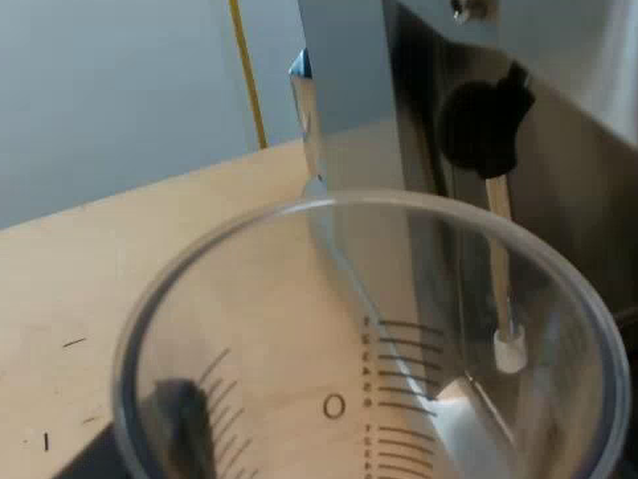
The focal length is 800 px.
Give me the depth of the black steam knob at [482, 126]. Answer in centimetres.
~23.9 centimetres

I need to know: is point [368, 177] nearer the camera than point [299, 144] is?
yep

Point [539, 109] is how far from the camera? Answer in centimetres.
~25.6 centimetres

